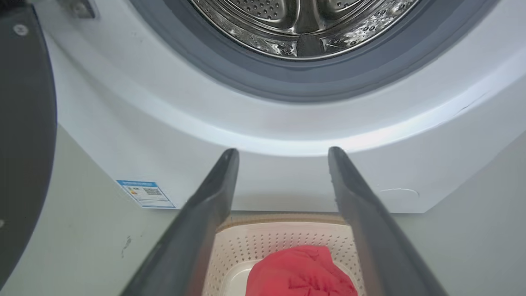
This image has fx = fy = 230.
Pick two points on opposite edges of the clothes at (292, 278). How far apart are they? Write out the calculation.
True span ≈ 16.2 cm
Edge pixels: (247, 278), (350, 278)
Apparent span = 350 − 247 = 103 px
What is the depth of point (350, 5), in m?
0.55
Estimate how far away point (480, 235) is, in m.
0.49
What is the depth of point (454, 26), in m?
0.20
